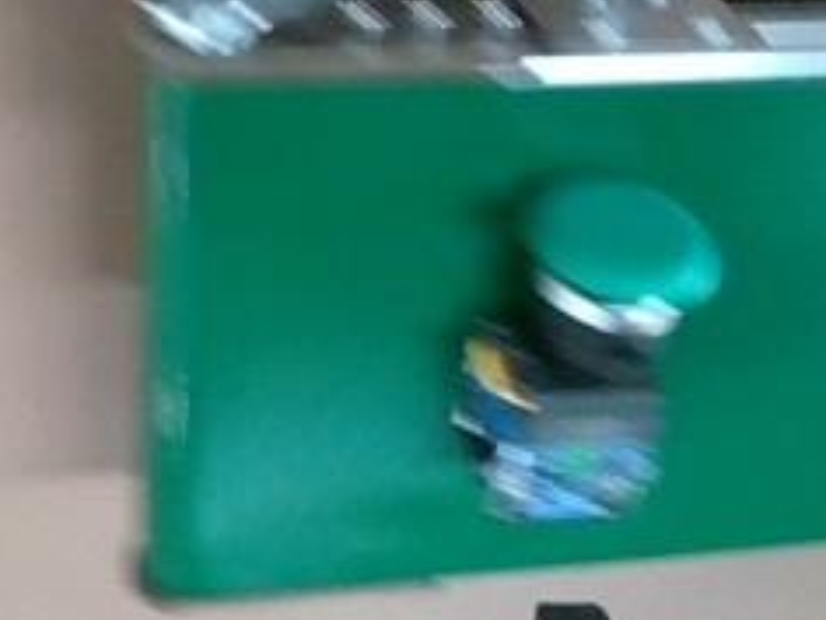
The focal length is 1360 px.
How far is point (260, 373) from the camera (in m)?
0.313
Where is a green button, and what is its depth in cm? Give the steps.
Pixel: (610, 236)
Opposite edges: (528, 232), (719, 253)
Size in the image = √((719 − 528)² + (253 − 232)²) = 192 px
True size ≈ 4.3 cm
Depth = focal length × true size / size in the image = 1360 × 4.3 / 192 = 30.5 cm
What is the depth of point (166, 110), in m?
0.277
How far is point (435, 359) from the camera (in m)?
0.317
